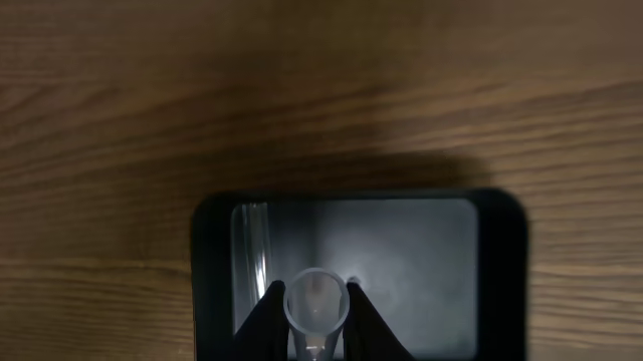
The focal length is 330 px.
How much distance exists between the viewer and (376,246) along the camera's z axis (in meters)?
0.220

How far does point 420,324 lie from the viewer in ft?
0.724

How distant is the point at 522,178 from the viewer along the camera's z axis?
0.716 ft

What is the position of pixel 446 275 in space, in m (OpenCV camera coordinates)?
(0.089, 0.063, 0.219)

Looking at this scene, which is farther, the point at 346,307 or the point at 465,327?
the point at 465,327

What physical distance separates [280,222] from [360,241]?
0.055m

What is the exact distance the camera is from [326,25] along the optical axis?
0.728ft

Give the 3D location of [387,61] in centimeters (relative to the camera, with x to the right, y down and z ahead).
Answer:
(5.0, -8.2, 22.1)

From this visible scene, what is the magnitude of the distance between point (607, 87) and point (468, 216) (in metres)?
0.127

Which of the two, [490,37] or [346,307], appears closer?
[346,307]

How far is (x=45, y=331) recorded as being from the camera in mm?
232

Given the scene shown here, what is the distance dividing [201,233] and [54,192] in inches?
4.95

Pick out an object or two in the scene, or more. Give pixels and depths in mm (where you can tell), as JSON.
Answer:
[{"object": "tray", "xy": [502, 281], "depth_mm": 189}, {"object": "clear test tube", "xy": [316, 299]}]

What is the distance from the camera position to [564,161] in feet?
0.714

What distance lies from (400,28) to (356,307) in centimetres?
20.2

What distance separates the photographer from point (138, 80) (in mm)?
227

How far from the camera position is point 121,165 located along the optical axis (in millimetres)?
227
